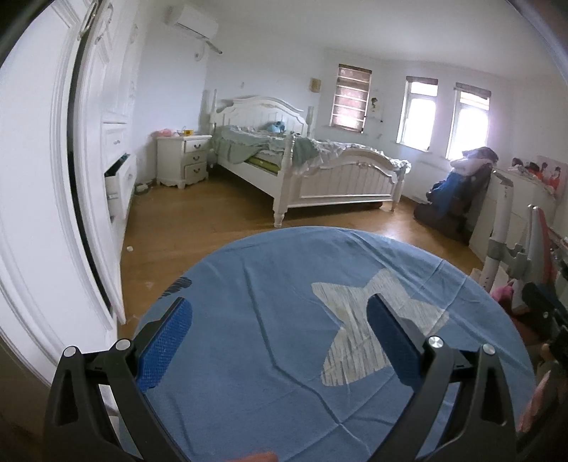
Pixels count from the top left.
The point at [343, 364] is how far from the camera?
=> The camera is 169 mm from the point at [343, 364].
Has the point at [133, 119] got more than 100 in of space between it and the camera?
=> no
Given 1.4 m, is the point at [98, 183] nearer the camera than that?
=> yes
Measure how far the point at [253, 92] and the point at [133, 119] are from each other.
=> The distance is about 1919 mm.
